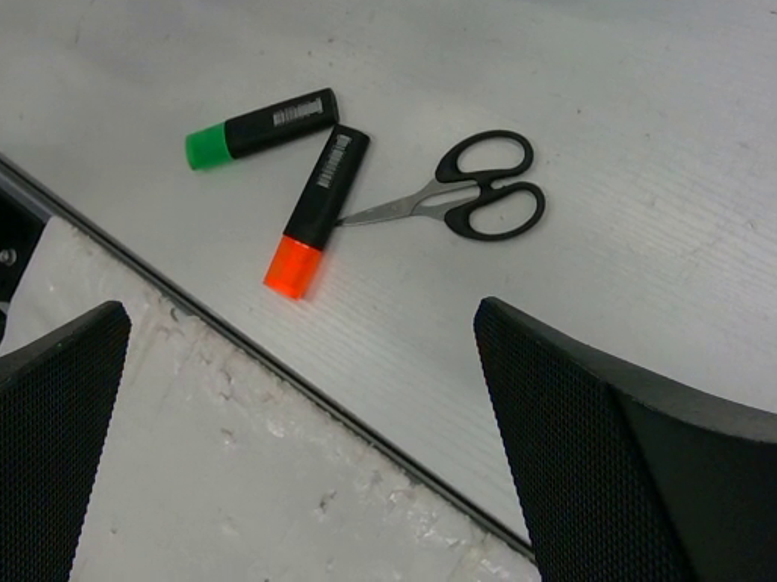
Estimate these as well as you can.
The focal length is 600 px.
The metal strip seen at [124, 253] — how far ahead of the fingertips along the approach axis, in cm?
Approx. 17 centimetres.
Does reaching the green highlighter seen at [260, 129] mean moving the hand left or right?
Left.
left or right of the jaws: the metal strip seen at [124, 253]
Left.
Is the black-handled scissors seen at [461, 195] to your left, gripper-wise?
No.
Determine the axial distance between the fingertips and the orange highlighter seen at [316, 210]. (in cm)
Approx. 15 centimetres.
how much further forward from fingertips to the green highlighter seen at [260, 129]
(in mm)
Approx. 201 millimetres.
